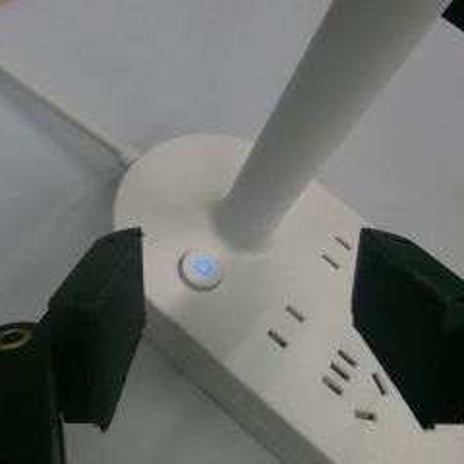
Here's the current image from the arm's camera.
1. Looking through the camera, which side of the small round button near <200, 265> does the white tube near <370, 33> sit on, right or left?
right
2. Moving the white tube only sideways to close the gap with the small round button near <200, 265>, does it go right or left?
left
3. Suppose the gripper picks items starting from the bottom of the frame and working up. Which of the white tube or the small round button near <200, 265> does it pick second?
the white tube
4. If a flash went off at the camera, which object would its light reach last, the white tube or the small round button near <200, 265>?
the small round button
